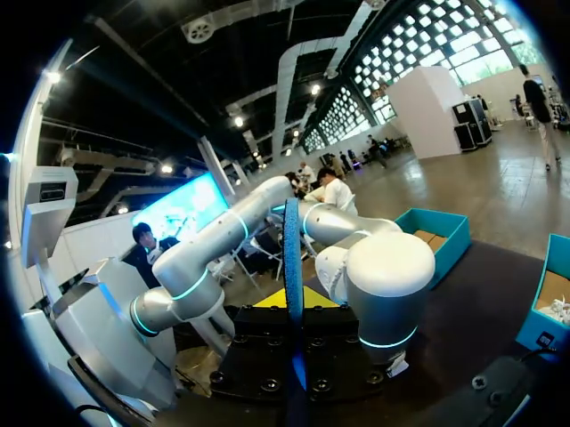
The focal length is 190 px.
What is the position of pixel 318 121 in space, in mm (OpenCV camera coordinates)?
(907, -4278, 7425)

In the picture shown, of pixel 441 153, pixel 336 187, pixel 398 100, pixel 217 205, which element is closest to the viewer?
pixel 217 205

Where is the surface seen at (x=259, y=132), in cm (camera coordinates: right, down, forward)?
(-158.6, -357.4, 712.8)

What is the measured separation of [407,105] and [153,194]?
9.114 m

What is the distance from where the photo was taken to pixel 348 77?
5.899m

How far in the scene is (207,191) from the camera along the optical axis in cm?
178.1

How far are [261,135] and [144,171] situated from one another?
4825 millimetres

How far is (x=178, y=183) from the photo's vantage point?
6017 millimetres

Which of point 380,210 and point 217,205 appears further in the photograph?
point 380,210

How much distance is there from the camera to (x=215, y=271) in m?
3.897

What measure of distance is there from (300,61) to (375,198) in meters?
4.611

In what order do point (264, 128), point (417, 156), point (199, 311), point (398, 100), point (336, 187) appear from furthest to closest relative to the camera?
point (264, 128) → point (417, 156) → point (398, 100) → point (336, 187) → point (199, 311)

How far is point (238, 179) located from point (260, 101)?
321.1 cm

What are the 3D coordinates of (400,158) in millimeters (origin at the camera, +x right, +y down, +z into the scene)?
(3916, -2292, 6142)

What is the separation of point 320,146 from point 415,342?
309.81 inches

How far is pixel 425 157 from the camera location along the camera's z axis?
191.21 inches

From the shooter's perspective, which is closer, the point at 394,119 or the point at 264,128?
the point at 394,119

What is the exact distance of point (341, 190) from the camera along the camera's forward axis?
2352mm

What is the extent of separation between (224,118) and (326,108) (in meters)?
4.297

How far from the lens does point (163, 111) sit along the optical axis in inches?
134.28

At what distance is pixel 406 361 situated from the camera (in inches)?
13.42

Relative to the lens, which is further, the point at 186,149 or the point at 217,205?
the point at 186,149

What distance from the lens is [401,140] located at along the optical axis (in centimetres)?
615.6
